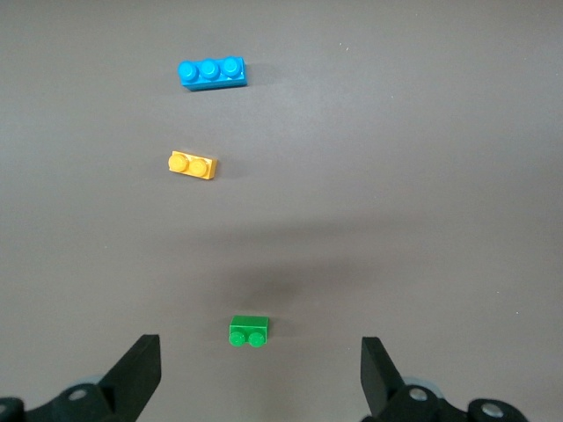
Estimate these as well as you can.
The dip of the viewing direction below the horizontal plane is 81°.
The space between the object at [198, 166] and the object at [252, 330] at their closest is 9.5 inches.
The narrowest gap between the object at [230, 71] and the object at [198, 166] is 3.7 inches.
